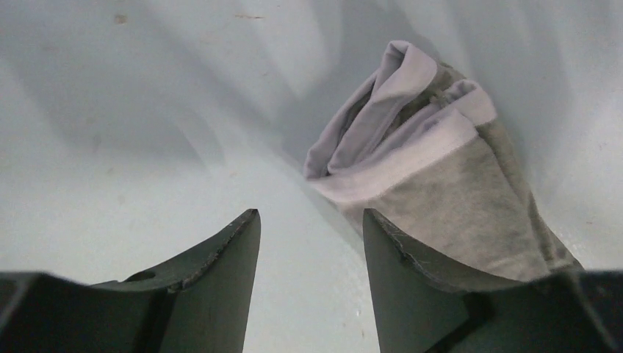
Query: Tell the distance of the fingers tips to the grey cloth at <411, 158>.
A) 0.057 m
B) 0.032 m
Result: A
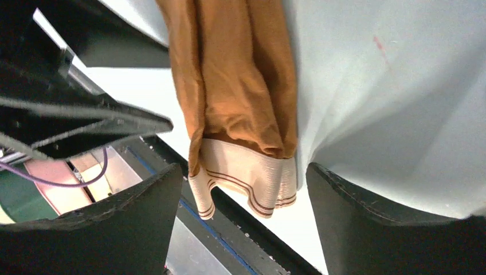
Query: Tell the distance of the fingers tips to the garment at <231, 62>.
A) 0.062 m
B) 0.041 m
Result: A
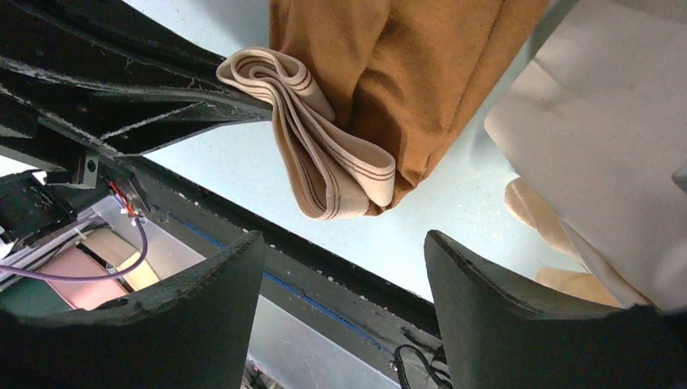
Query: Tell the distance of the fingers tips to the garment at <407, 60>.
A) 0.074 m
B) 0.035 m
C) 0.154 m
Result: A
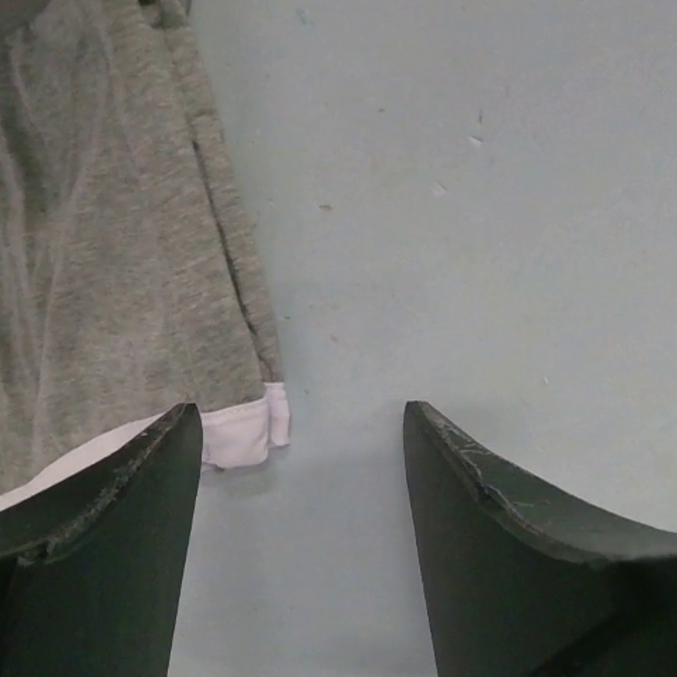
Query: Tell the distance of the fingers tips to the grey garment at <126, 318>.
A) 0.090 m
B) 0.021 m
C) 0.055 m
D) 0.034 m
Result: A
